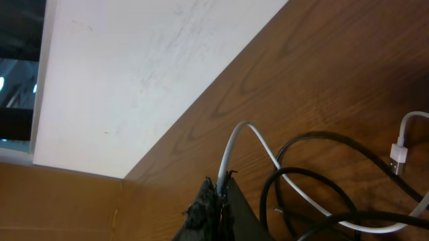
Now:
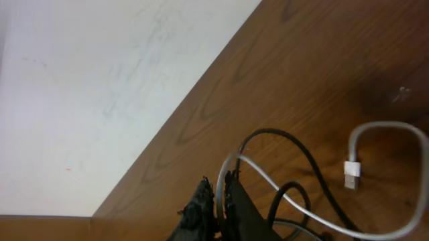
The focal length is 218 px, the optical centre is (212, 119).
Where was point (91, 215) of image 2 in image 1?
[123, 177]
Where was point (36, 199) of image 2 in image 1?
[77, 157]
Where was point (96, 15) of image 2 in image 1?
out of view
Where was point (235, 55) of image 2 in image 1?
[284, 27]
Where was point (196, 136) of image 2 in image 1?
[232, 111]
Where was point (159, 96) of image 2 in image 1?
[197, 68]
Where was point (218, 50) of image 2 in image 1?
[264, 21]
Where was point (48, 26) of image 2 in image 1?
out of view
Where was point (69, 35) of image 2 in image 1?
out of view
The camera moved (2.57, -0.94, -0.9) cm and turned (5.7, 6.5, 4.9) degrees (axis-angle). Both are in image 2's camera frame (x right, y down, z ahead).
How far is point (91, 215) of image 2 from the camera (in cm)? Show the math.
In image 1: (123, 177)
Lens distortion: small
With the camera's turn undone = (123, 177) rotated by (-5.7, -6.5, -4.9) degrees = (96, 214)
Disparity in x = 96 - 91 = 5 px, too small to triangulate
Depth by eye: about 90.7 cm
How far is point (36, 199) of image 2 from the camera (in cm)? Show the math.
In image 1: (77, 157)
Lens distortion: small
With the camera's turn undone = (77, 157) rotated by (-5.7, -6.5, -4.9) degrees = (41, 198)
Disparity in x = 41 - 36 = 5 px, too small to triangulate
Depth by eye: about 74.4 cm
